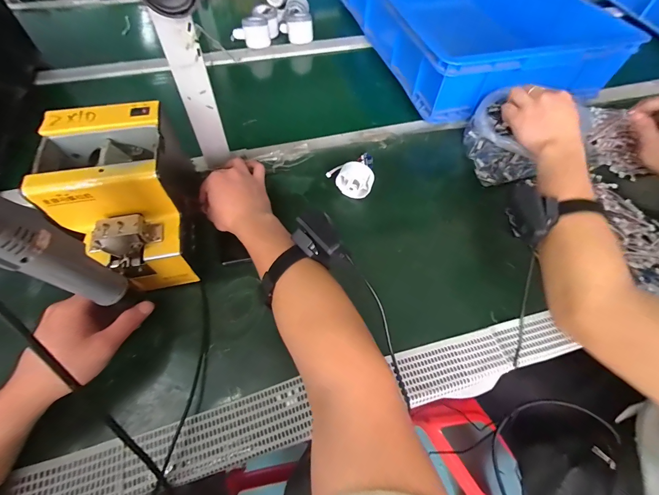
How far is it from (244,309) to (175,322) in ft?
0.279

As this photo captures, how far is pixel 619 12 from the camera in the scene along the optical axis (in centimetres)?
88.9

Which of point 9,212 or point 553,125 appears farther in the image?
point 553,125

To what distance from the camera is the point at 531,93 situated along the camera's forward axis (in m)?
0.460

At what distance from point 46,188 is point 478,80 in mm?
637

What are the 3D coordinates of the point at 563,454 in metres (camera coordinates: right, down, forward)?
(0.314, 0.277, 0.410)

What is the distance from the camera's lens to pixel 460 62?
0.496m

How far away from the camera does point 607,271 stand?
0.305m

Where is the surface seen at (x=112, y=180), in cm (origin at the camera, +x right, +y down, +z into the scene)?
(-22.0, -6.8, 30.9)

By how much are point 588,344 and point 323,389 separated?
0.934ft

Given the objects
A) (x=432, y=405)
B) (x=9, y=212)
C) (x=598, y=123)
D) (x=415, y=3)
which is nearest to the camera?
(x=9, y=212)

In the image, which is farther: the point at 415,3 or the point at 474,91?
the point at 415,3

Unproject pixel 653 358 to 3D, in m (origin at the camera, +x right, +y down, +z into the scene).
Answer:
(0.291, 0.100, 0.275)

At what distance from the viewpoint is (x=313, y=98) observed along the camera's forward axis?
854mm

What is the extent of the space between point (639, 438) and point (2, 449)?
707 millimetres

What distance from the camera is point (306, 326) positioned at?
0.271 m

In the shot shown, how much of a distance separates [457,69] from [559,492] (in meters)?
0.631

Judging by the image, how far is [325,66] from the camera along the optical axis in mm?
806

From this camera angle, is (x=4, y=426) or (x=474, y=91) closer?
(x=4, y=426)

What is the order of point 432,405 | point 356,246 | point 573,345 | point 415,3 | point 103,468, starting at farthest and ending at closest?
point 432,405, point 415,3, point 356,246, point 573,345, point 103,468

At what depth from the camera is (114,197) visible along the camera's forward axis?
12.90 inches

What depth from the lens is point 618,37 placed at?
55.5 cm

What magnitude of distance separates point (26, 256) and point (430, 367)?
392 millimetres
